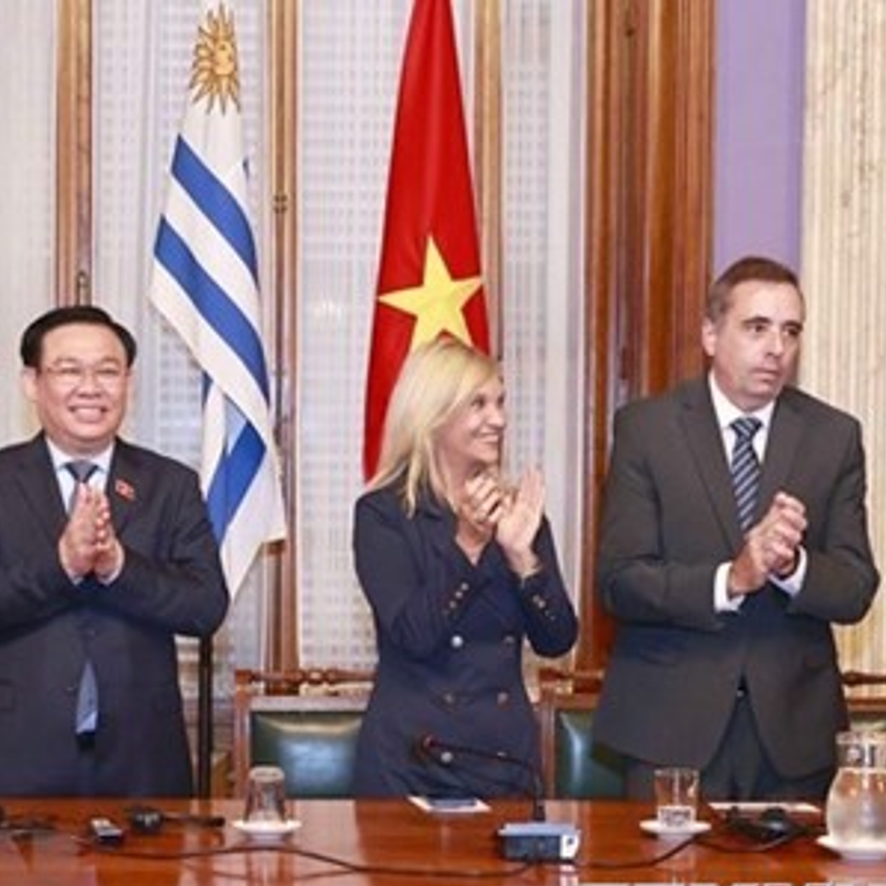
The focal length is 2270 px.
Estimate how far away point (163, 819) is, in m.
3.541
